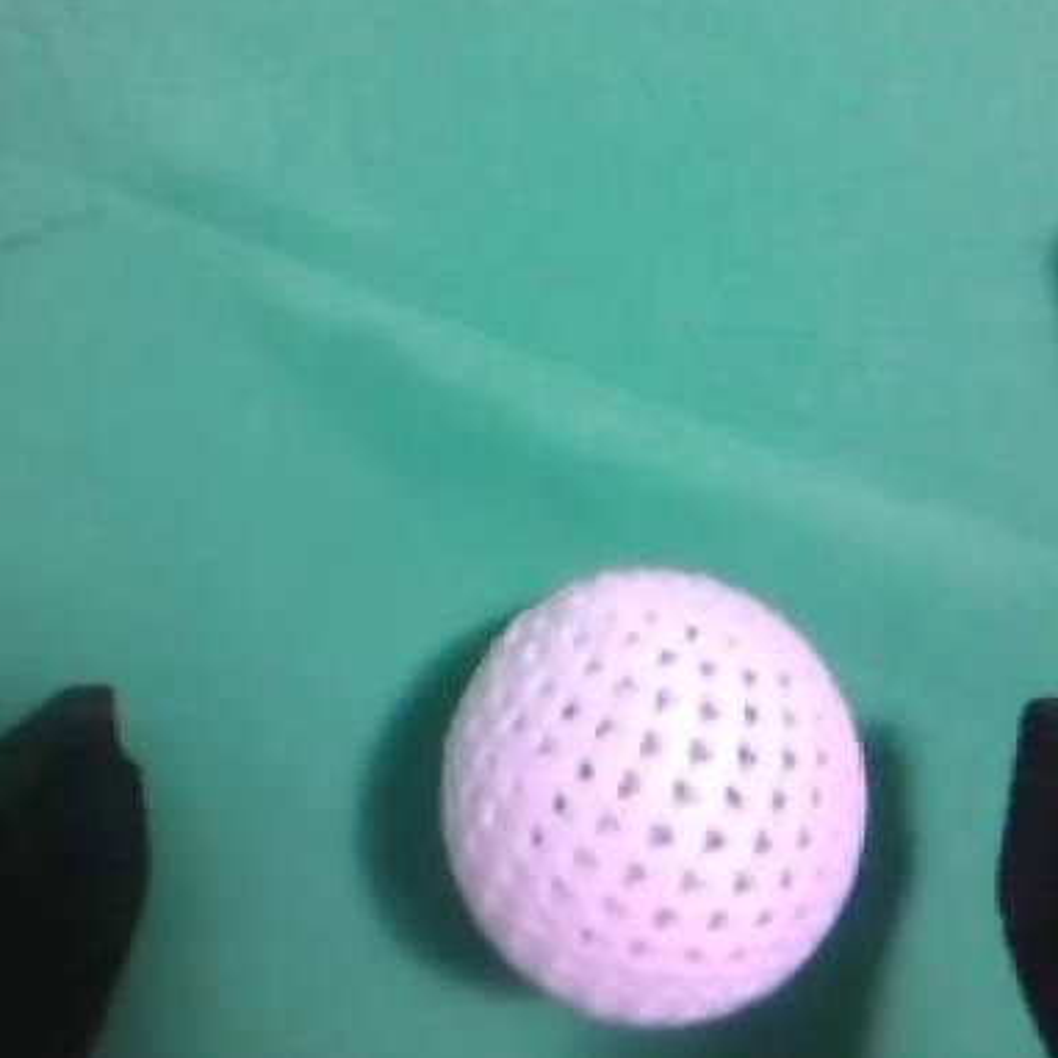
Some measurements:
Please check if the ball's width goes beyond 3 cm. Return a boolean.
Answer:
True
